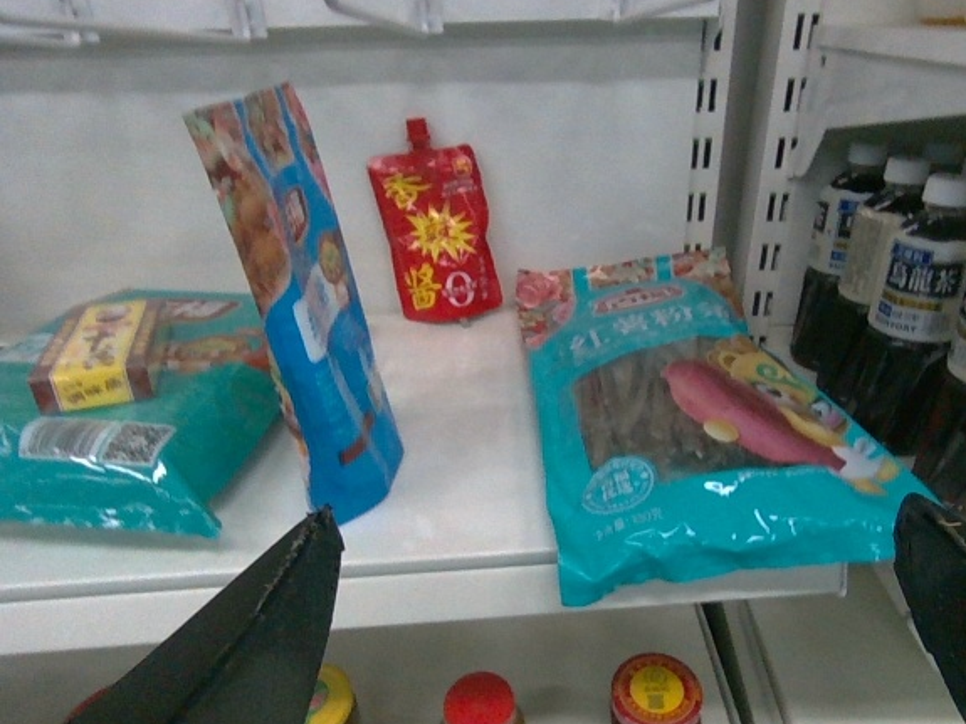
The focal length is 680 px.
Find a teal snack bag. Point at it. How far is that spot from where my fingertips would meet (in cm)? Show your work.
Where the fingertips would meet: at (609, 540), depth ≈ 10.0 cm
Teal snack bag: at (256, 145), depth ≈ 30.5 cm
Forward = object depth - fingertip depth = 30.5 - 10.0 = 20.5 cm
Right of the fingertips ≈ -14.3 cm
Down from the fingertips ≈ -13.4 cm
Distance = √(forward² + right² + down²) = √(20.5² + (-14.3)² + (-13.4)²) = 28.4 cm
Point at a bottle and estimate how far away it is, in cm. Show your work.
Location: (837, 202)
Edges: (791, 355), (868, 143)
Span in pixels = √((868 - 791)² + (355 - 143)²) = 226 px
Real span ≈ 20.2 cm
Distance = focal length · real span / span in pixels = 680 · 20.2 / 226 = 60.8 cm
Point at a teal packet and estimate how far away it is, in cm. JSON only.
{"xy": [699, 462], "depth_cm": 36.0}
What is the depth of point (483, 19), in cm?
50.1
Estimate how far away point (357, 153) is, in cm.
56.6
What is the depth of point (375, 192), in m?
0.578
